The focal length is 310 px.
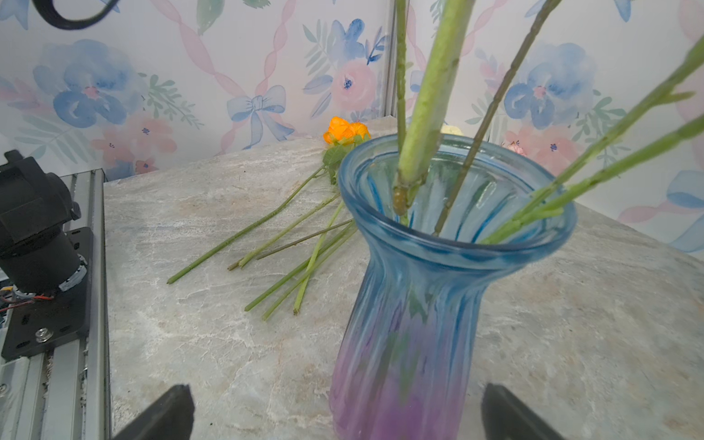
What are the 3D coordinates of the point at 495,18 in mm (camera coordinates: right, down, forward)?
(279, -371, 625)

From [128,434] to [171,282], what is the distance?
0.35 m

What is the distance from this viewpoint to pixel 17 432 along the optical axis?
0.24 m

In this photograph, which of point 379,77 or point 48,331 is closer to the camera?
point 48,331

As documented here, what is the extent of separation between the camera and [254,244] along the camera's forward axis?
438 mm

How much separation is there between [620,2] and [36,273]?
0.84 meters

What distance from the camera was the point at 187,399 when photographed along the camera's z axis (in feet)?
0.29

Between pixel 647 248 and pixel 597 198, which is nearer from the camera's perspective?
pixel 647 248

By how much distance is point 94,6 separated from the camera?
48.4cm

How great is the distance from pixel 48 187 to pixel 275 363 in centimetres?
28.6

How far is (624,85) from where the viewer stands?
49.6 cm

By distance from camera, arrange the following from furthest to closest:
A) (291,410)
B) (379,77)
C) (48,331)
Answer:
(379,77), (48,331), (291,410)

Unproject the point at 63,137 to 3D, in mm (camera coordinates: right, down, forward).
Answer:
(-532, -143, 540)

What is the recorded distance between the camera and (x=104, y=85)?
53.7 cm

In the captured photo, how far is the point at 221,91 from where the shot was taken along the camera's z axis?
2.139ft

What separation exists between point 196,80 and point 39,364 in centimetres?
52.0

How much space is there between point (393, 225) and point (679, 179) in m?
0.58

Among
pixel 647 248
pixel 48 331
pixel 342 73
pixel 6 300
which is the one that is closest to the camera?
pixel 48 331

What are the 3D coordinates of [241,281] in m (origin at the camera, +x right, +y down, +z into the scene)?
(-0.142, 0.073, 0.381)

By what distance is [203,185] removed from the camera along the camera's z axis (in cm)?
56.0

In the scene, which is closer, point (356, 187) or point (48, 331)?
point (356, 187)

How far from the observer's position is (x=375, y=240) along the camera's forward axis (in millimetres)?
129

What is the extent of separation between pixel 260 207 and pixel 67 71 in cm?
39.6
